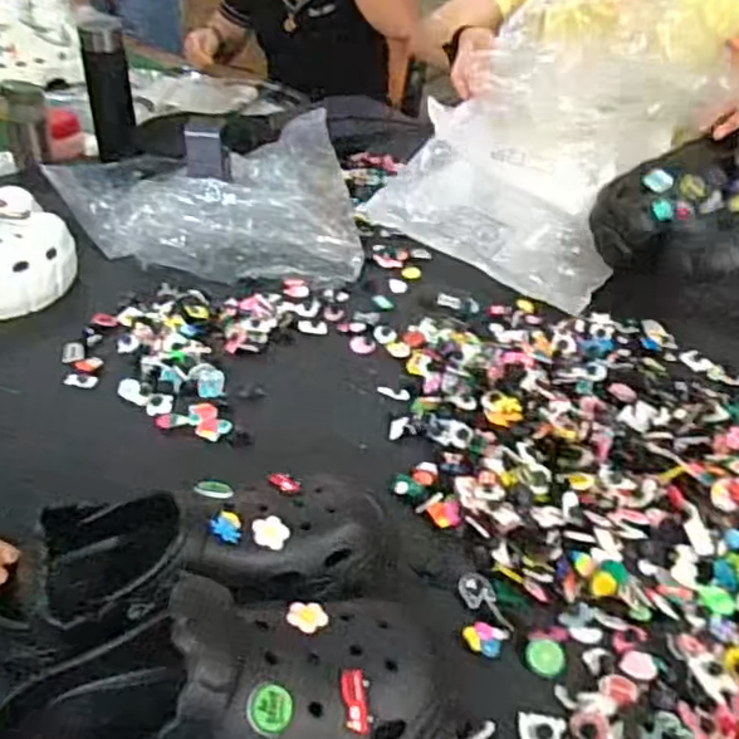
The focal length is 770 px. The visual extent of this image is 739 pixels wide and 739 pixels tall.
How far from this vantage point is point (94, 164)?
1.122 meters

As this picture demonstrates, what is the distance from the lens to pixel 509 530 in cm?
61.7

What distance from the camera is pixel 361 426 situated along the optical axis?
2.406 ft

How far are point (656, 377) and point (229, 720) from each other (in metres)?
0.519

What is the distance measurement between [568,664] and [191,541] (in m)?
0.279

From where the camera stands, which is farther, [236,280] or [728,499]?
[236,280]

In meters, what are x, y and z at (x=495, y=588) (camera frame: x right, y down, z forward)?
(0.096, 0.167, 0.587)

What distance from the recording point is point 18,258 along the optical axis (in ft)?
2.806

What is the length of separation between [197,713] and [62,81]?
68.24 inches

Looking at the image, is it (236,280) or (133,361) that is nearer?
(133,361)

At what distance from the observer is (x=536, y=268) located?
912 millimetres

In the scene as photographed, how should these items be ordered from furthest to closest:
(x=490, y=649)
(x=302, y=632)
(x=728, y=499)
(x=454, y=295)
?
(x=454, y=295) > (x=728, y=499) > (x=490, y=649) > (x=302, y=632)

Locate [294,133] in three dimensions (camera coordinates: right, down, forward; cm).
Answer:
(-10.5, -33.2, 108.7)

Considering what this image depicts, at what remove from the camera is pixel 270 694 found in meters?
0.423

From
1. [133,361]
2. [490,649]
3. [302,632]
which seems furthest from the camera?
[133,361]

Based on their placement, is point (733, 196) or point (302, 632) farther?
point (733, 196)

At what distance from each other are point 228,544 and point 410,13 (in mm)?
1483

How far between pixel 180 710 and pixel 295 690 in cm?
6.9

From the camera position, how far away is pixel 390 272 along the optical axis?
966mm

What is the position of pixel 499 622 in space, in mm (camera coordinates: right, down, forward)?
(95, 185, 564)

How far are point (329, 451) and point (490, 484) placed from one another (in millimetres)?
150

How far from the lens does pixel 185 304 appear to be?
2.880 ft

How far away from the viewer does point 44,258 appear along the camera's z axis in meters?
0.877
